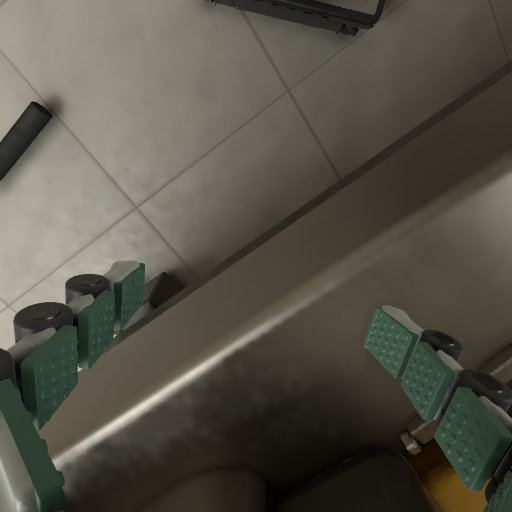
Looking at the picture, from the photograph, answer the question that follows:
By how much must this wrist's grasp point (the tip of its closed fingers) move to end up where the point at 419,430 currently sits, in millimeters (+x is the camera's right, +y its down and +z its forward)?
(112, 100, 66)

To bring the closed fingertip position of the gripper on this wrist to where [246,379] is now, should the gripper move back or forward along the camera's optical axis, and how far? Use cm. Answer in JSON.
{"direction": "forward", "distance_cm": 5.3}

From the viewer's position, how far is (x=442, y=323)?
0.196 m

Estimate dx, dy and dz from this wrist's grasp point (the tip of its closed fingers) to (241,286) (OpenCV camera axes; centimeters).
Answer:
(-1.5, 0.1, 9.5)

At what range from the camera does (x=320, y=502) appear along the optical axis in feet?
0.681

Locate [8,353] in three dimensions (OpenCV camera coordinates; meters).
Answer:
(-0.061, 0.024, 0.075)

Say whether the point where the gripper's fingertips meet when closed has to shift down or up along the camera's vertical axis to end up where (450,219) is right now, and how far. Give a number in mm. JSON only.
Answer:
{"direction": "up", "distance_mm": 44}

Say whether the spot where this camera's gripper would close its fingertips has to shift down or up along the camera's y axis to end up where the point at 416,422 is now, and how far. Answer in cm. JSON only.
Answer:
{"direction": "down", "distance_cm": 9.6}

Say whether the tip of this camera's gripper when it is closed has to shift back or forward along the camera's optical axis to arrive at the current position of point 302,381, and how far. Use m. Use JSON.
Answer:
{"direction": "forward", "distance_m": 0.057}

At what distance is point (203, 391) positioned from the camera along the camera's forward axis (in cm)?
20.1

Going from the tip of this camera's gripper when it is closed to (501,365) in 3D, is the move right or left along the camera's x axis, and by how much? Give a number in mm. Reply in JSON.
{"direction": "right", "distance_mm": 159}

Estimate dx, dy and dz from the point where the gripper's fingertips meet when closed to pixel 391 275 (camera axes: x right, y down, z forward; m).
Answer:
(0.078, -0.012, 0.034)

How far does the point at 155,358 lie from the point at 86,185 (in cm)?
91.0

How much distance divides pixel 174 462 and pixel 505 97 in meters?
0.364

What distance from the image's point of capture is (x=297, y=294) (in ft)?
0.610

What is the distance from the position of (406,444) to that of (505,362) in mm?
88

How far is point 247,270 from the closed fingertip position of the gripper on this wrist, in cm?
11.7

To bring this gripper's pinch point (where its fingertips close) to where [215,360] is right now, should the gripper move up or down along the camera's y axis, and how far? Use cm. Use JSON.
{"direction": "down", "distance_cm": 4.4}

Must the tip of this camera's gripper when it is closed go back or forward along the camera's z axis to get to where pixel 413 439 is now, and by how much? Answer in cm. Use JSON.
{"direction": "forward", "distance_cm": 6.8}

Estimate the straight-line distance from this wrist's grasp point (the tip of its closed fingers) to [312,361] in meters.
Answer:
0.077
